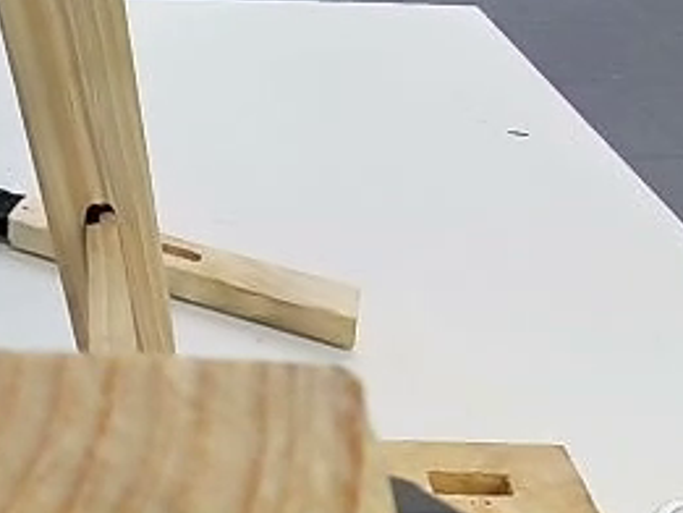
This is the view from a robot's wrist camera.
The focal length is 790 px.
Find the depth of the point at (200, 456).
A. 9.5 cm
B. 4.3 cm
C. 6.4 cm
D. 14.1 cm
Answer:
C
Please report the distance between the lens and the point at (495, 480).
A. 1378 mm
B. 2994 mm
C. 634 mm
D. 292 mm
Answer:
D
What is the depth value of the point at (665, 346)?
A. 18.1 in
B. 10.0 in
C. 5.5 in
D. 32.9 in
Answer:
A
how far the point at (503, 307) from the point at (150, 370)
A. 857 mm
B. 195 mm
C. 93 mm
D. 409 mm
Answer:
D
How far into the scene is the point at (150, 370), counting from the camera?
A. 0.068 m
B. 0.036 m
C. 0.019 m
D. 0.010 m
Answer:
A
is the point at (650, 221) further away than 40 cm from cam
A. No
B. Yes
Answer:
B
